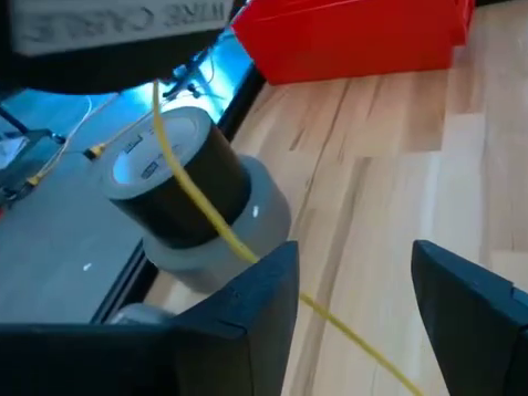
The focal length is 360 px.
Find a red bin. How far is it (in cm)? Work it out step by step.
Location: (311, 38)
Opposite edges: (239, 40), (465, 40)
Size in pixels = 465 - 239 = 226 px
Physical size: about 29.3 cm
Distance from the camera = focal length * physical size / size in pixels = 360 * 29.3 / 226 = 46.7 cm
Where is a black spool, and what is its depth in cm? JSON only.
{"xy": [152, 198], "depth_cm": 26.5}
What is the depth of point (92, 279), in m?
1.66
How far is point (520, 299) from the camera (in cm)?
6.7
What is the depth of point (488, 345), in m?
0.07
